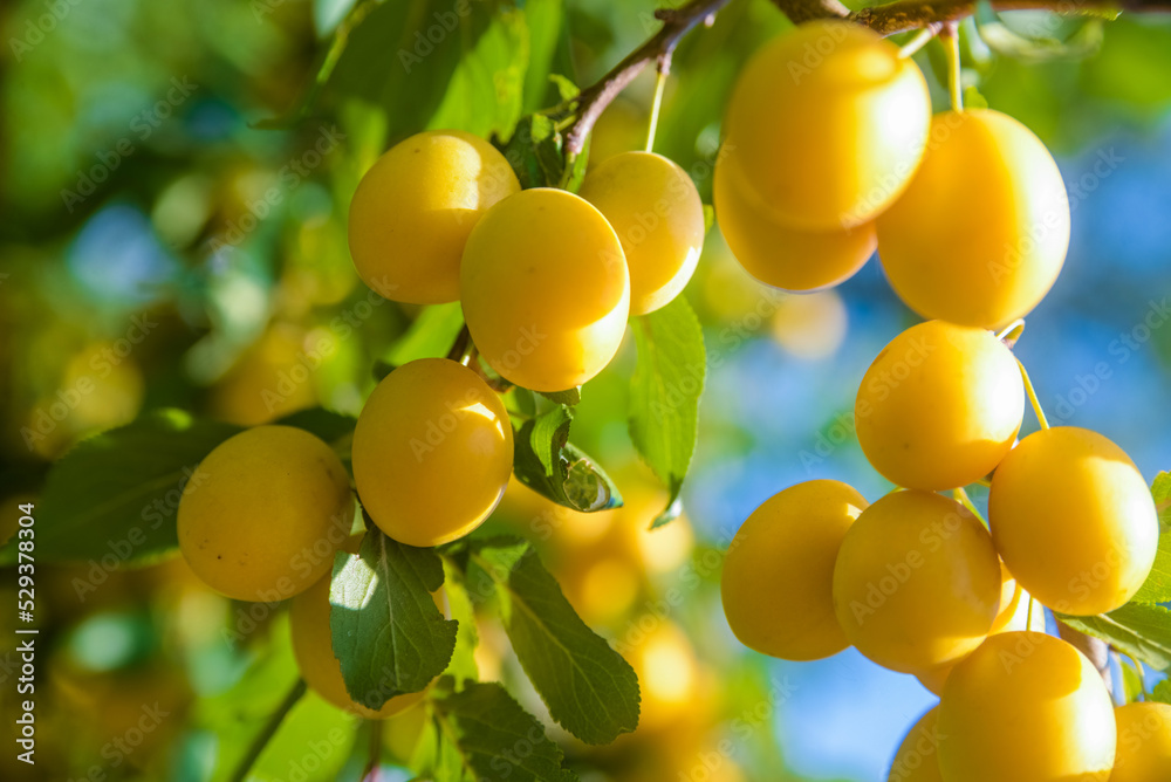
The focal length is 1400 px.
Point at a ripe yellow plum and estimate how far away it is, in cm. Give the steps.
Location: (977, 224)
Opposite edges: (951, 320), (1007, 116)
Size in the image = √((1007 − 951)² + (320 − 116)²) = 212 px
Real size ≈ 2.9 cm
Depth = focal length × real size / size in the image = 1400 × 2.9 / 212 = 19.2 cm
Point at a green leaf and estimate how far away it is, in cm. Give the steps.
Location: (668, 392)
Opposite edges: (661, 523), (677, 296)
Size in the image = √((677 − 661)² + (523 − 296)²) = 228 px
Real size ≈ 4.1 cm
Depth = focal length × real size / size in the image = 1400 × 4.1 / 228 = 25.2 cm
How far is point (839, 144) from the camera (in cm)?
18.5
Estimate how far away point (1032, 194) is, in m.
0.191
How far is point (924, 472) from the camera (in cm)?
20.7
